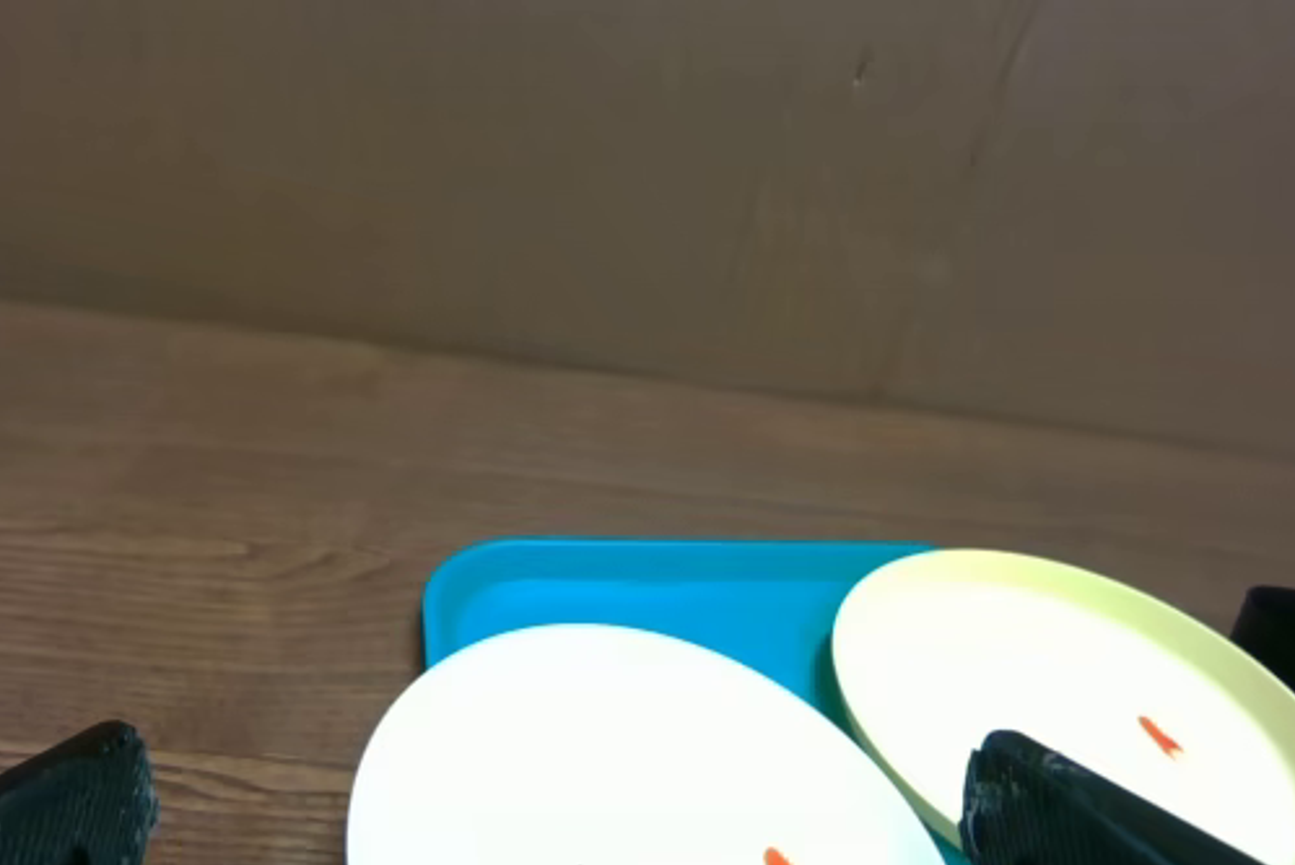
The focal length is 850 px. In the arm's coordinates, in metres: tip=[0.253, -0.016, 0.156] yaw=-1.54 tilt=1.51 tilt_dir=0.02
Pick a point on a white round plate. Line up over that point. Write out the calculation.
White round plate: pixel (990, 640)
Spot straight below the gripper: below the picture
Gap right in the picture ~ 0.221 m
Gap up in the picture ~ 0.224 m
Picture right, in the arm's axes = (cos(yaw), sin(yaw)) = (cos(-1.54), sin(-1.54)) = (0.031, -1.000)
Picture up, in the arm's axes = (-sin(yaw), cos(yaw)) = (1.000, 0.031)
Move = gap right * picture right + gap up * picture up = 0.221 * (0.031, -1.000) + 0.224 * (1.000, 0.031) = (0.231, -0.214) m
New position = tip + move = (0.253, -0.016) + (0.231, -0.214) = (0.484, -0.230) m
Length of the move = sqrt(0.231**2 + (-0.214)**2) = 0.315 m
Lined up to begin with (within 0.02 m)? 0.315 >= 0.02, so no
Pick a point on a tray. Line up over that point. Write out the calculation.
Tray: pixel (738, 596)
Spot straight below the gripper: below the picture
Gap right in the picture ~ 0.114 m
Gap up in the picture ~ 0.255 m
Picture right, in the arm's axes = (cos(yaw), sin(yaw)) = (cos(-1.54), sin(-1.54)) = (0.031, -1.000)
Picture up, in the arm's axes = (-sin(yaw), cos(yaw)) = (1.000, 0.031)
Move = gap right * picture right + gap up * picture up = 0.114 * (0.031, -1.000) + 0.255 * (1.000, 0.031) = (0.259, -0.106) m
New position = tip + move = (0.253, -0.016) + (0.259, -0.106) = (0.512, -0.122) m
Length of the move = sqrt(0.259**2 + (-0.106)**2) = 0.280 m
Lined up to begin with (within 0.02 m)? 0.280 >= 0.02, so no
